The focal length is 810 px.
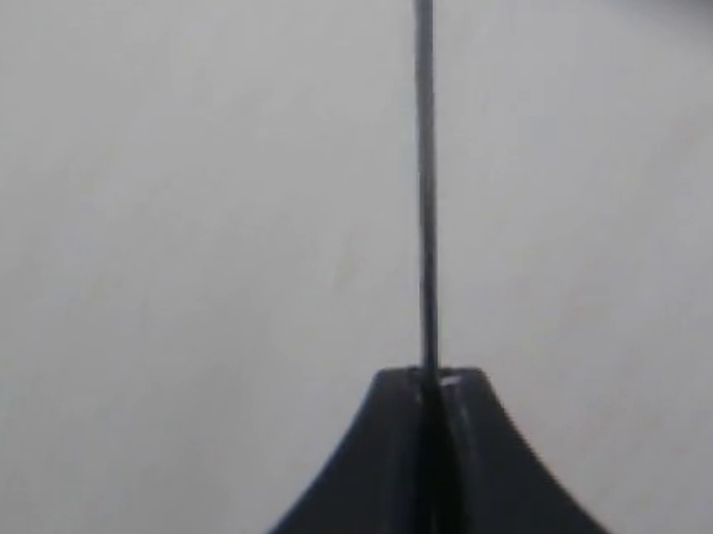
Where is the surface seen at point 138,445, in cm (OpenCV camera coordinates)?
(-6.1, 5.0, 24.1)

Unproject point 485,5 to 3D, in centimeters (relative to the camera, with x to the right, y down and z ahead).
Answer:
(3.1, -6.4, 19.6)

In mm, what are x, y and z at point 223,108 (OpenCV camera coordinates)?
(-39, -46, 241)

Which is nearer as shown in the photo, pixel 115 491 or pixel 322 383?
pixel 322 383

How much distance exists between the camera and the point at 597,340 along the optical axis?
17.1 cm

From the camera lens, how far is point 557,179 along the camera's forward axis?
0.590ft

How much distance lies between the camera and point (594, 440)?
169 mm

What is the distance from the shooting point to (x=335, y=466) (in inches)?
3.53

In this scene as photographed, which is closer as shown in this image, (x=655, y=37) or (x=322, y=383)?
(x=655, y=37)

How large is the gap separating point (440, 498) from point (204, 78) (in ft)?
0.570

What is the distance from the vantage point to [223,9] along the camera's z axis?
0.806 ft

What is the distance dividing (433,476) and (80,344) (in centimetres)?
17.9

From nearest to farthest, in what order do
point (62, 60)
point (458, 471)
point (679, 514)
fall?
point (458, 471) → point (679, 514) → point (62, 60)

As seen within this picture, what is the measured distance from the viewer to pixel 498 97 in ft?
0.626

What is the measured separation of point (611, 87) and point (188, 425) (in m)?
0.143

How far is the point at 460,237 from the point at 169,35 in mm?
124

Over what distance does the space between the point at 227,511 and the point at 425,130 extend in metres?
0.111

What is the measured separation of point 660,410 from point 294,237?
10.3 centimetres

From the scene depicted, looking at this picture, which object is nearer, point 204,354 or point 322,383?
point 322,383

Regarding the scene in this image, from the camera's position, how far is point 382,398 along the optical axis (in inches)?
4.14

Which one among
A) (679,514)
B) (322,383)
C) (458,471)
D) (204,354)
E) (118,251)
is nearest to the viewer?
(458,471)

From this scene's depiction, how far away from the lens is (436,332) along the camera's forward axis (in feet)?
0.627

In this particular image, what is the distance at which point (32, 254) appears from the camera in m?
0.279
